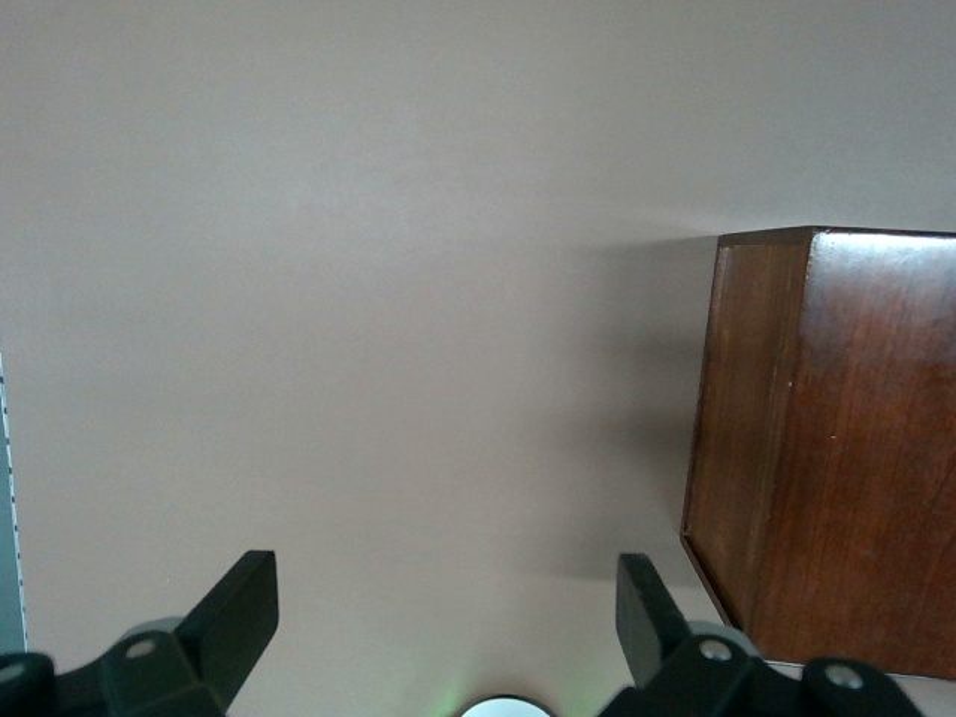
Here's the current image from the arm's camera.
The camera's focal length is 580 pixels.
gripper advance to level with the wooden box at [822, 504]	27 cm
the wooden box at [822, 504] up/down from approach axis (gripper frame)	Down by 7 cm
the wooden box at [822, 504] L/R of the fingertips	Right
